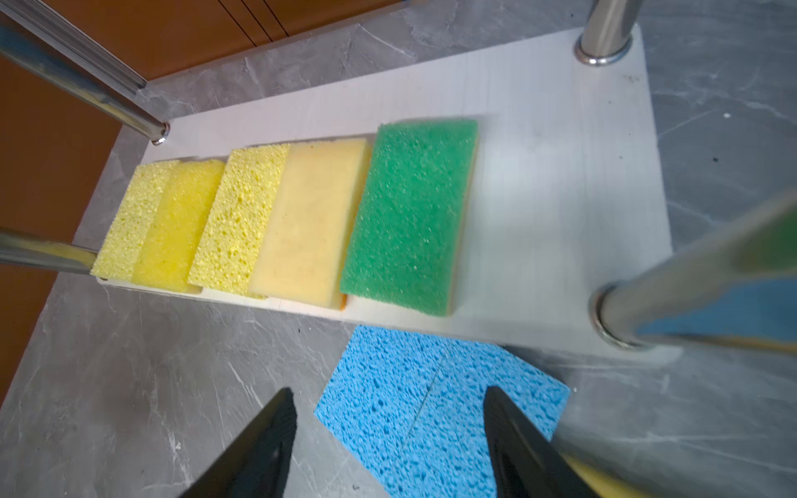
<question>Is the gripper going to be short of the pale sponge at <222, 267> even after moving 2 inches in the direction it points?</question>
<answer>Yes</answer>
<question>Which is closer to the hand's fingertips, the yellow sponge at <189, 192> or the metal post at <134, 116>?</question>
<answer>yellow sponge</answer>
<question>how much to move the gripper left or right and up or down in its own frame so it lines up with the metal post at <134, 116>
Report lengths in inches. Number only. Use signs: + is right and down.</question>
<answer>[-11.4, -2.5]</answer>
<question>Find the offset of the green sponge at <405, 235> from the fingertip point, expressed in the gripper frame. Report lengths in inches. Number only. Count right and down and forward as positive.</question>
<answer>[0.5, -0.6, 3.5]</answer>
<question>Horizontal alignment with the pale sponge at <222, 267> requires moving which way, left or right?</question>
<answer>left</answer>
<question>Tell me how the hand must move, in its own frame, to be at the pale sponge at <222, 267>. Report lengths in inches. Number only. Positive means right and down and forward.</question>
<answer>[-5.1, 1.2, 5.1]</answer>
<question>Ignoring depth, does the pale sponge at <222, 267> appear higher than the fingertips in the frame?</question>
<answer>Yes</answer>
